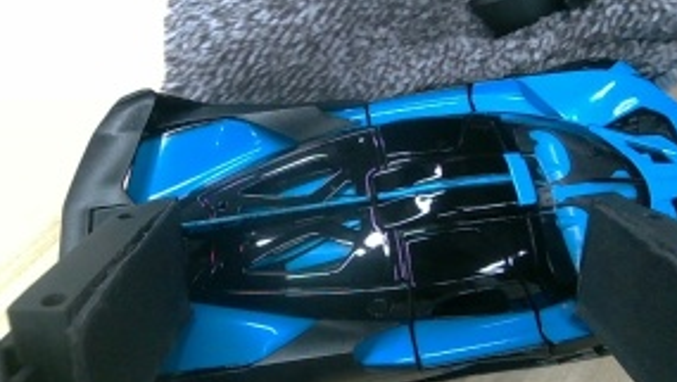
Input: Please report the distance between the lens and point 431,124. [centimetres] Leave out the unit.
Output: 10.4
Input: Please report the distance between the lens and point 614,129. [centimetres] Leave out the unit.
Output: 10.7
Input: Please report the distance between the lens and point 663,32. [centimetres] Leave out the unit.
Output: 12.7
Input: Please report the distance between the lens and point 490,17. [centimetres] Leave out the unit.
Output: 13.0
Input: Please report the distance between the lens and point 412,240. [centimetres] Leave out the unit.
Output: 9.1
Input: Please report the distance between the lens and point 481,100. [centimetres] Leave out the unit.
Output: 10.8
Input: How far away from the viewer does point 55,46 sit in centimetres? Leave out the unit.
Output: 16.3
